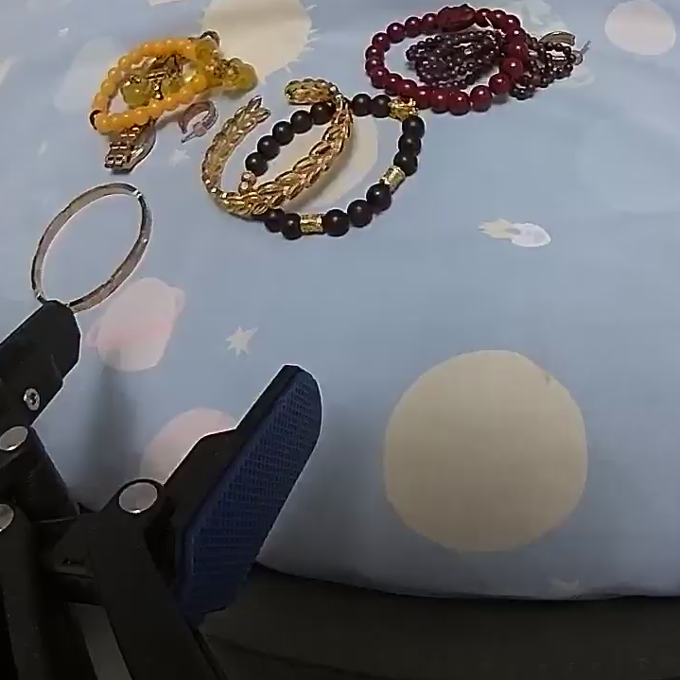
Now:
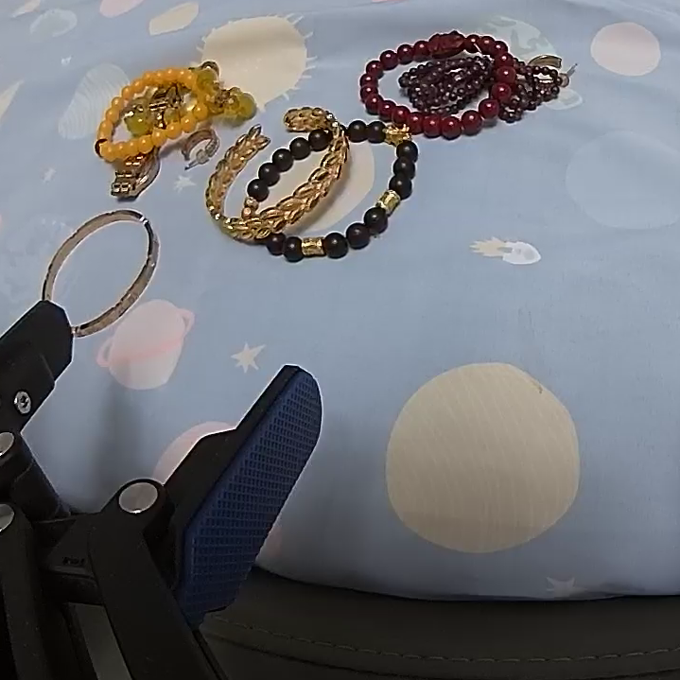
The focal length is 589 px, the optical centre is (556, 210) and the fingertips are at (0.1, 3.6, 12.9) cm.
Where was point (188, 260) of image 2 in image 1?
[182, 236]
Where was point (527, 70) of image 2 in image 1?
[539, 46]
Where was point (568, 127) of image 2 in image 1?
[581, 105]
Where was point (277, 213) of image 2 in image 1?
[275, 188]
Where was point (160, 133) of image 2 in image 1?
[156, 105]
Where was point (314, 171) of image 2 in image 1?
[315, 145]
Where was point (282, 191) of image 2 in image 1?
[281, 166]
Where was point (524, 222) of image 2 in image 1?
[533, 203]
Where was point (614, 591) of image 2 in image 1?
[620, 592]
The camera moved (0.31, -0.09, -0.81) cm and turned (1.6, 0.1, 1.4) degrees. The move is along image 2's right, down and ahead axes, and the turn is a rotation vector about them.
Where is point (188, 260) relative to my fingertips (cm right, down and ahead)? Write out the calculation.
Match in image 1: (182, 236)
Lens distortion: too large to triangulate
Depth ≈ 18.2 cm
Right of the camera ≈ -13.3 cm
Down from the camera ≈ 1.8 cm
From the fingertips = (right, down, depth) − fingertips = (-13.3, 1.8, 18.2) − (0.1, 3.6, 12.9) = (-13.4, -1.8, 5.3) cm
Between the fingers? no
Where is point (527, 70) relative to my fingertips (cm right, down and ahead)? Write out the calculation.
Match in image 1: (539, 46)
Lens distortion: small
Corrected for the turn = (539, 46) rotated by (-1.6, -0.1, -1.4) degrees = (534, 64)
Disparity in x = 534 − 527 = 7 px, too small to triangulate
Depth ≈ 22.8 cm
Right of the camera ≈ -1.2 cm
Down from the camera ≈ -5.6 cm
From the fingertips = (right, down, depth) − fingertips = (-1.2, -5.6, 22.8) − (0.1, 3.6, 12.9) = (-1.3, -9.2, 9.9) cm
Between the fingers? no
